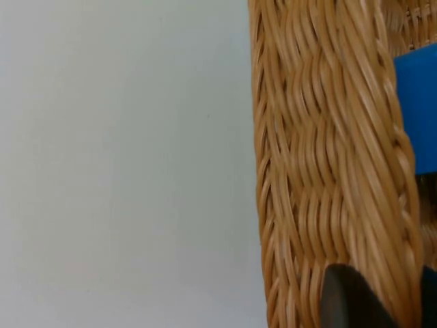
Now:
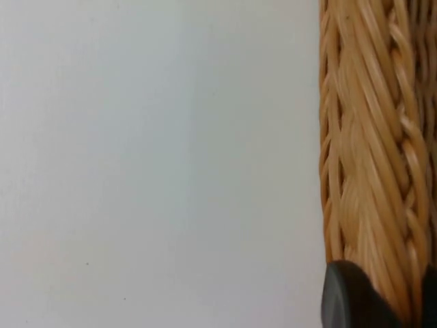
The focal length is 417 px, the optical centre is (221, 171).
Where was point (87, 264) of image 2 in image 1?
out of view
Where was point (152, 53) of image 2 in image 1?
out of view
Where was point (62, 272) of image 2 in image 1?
out of view
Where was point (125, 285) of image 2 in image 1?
out of view
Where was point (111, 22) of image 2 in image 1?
out of view
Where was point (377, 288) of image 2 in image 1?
on the gripper
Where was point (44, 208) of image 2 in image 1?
out of view
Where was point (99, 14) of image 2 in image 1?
out of view
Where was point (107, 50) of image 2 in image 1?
out of view
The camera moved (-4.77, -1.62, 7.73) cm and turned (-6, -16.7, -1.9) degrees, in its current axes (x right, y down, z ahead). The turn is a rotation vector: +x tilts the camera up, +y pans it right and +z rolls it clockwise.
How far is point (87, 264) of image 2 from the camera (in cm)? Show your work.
Match in image 1: out of view, so can't triangulate
Depth by eye ≈ 15.7 cm
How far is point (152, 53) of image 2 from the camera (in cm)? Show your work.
Match in image 1: out of view, so can't triangulate
Depth by eye ≈ 17.1 cm
